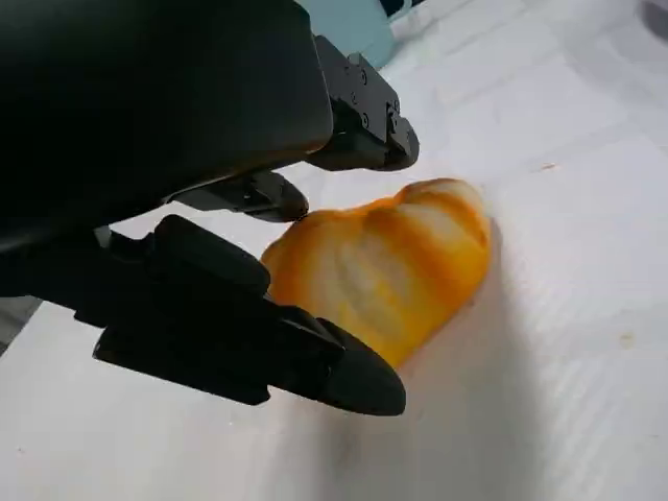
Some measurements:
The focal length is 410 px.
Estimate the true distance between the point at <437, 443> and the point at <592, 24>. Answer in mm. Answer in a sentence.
A string stretched from the point at <437, 443> to the point at <592, 24> would measure 257 mm.

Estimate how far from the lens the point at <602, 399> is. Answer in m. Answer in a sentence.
The point at <602, 399> has a depth from the camera of 0.114 m.

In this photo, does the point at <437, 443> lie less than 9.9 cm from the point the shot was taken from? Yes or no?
No.

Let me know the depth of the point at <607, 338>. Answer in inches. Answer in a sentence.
The distance from the camera to the point at <607, 338> is 4.9 in.

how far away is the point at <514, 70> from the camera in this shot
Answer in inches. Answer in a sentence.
The distance between the lens and the point at <514, 70> is 10.2 in.

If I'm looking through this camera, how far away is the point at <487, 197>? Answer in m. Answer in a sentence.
Looking through the camera, the point at <487, 197> is about 0.195 m away.

